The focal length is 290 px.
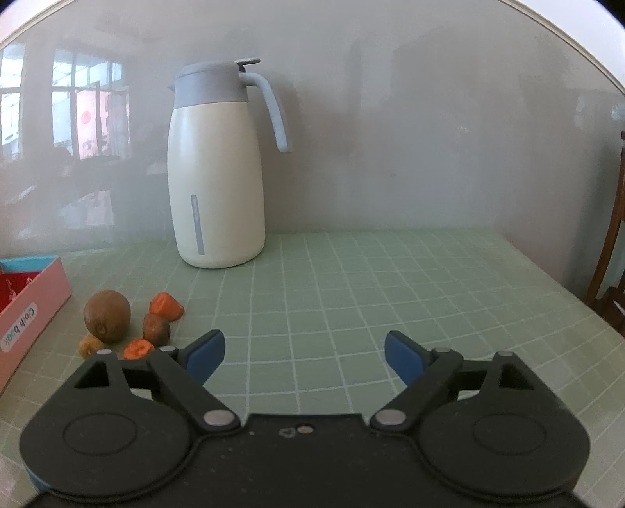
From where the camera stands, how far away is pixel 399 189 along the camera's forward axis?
47.1 cm

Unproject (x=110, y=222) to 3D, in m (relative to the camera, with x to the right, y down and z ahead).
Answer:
(-0.359, -0.080, 0.447)

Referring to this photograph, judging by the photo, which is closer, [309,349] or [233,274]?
[309,349]

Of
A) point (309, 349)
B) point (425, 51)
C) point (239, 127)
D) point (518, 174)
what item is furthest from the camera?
point (518, 174)

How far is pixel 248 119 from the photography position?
1.043 ft

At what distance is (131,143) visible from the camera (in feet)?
1.295

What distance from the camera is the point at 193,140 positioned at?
11.82 inches

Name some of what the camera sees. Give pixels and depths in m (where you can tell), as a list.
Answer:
- kiwi (106, 314): 0.219 m
- small brown fruit (90, 345): 0.199 m
- white jug (217, 176): 0.318 m
- box (27, 312)

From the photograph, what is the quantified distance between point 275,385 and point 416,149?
42.7cm

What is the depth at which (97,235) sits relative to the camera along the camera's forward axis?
45.4 cm

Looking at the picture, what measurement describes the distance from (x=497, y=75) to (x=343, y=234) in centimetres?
45.0

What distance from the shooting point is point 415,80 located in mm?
388

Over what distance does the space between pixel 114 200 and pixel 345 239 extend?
41.1cm

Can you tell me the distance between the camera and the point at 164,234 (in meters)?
0.468

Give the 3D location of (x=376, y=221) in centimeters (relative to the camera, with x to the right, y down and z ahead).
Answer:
(12.3, -7.7, 49.3)

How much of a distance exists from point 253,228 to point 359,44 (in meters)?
0.339

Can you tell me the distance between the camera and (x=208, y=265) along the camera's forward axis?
1.184ft

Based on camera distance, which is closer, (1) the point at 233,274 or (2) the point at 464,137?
(1) the point at 233,274
